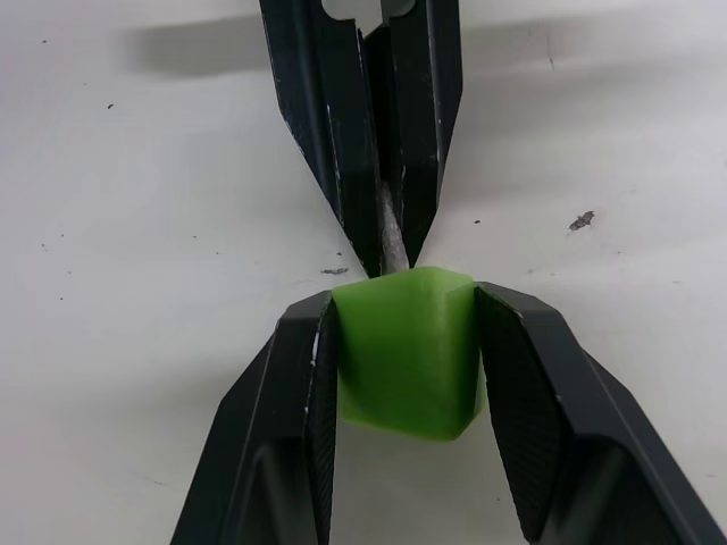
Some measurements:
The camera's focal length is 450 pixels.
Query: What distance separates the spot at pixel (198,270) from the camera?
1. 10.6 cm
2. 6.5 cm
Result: 1
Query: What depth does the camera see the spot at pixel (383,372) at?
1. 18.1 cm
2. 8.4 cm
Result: 2
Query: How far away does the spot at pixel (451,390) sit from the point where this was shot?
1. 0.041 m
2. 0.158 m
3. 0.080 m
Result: 3
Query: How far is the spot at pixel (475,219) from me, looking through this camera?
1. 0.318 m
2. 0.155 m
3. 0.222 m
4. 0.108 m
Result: 4
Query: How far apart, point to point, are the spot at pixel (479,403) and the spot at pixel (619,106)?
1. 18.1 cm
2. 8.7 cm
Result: 2
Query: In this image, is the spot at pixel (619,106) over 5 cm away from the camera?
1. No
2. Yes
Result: 2
